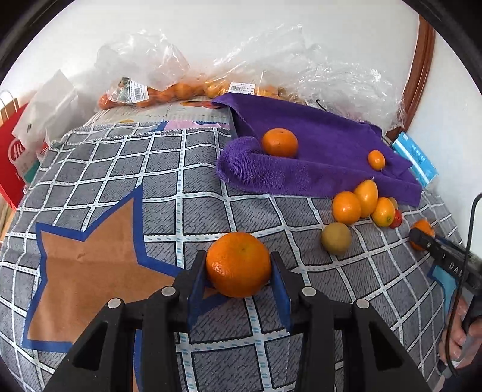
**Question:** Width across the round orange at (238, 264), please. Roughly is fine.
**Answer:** 38 mm

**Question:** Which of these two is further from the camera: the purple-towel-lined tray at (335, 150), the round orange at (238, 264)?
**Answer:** The more distant is the purple-towel-lined tray.

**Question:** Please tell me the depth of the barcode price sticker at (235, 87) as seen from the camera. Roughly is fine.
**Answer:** Around 327 mm.

